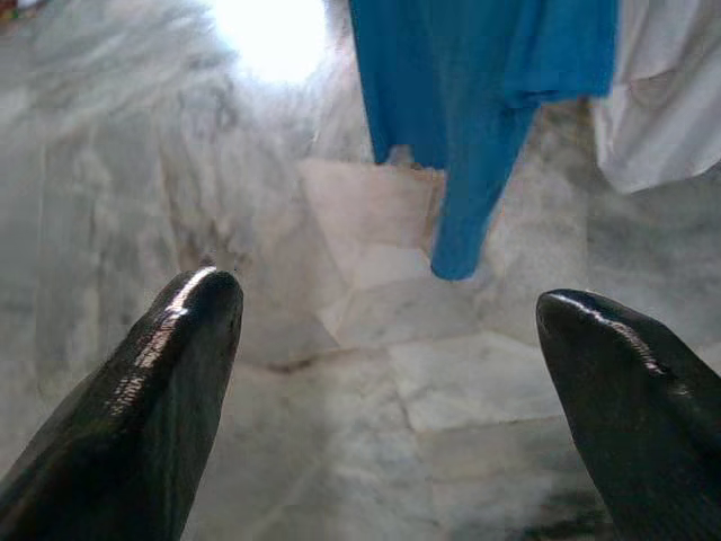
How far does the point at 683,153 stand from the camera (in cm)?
70.8

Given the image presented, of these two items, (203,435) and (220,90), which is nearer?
(203,435)

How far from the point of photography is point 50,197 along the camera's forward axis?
1.084 metres

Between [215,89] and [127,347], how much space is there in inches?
51.96

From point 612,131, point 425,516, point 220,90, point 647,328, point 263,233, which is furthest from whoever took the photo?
point 220,90

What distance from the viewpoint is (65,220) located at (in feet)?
3.388

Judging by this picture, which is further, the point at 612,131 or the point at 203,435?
the point at 612,131

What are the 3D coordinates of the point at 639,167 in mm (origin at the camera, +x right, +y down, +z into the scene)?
(471, -178, 776)

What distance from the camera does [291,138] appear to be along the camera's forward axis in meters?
1.081

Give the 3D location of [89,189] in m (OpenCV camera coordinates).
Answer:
(-0.659, -0.194, 1.080)

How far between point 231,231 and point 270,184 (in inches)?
5.63

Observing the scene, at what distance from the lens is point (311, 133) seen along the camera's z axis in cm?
108.0

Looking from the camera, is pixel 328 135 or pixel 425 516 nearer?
pixel 425 516

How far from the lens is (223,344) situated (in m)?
0.088

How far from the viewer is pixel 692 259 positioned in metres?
0.802

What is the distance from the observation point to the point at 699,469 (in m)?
0.059

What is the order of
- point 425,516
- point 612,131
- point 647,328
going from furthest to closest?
1. point 612,131
2. point 425,516
3. point 647,328

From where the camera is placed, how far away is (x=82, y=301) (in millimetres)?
903

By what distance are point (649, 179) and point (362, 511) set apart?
2.382ft

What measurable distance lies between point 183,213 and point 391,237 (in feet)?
1.530

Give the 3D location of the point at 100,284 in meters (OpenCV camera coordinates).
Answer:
(-0.537, 0.027, 0.919)

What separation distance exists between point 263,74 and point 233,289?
1.288m
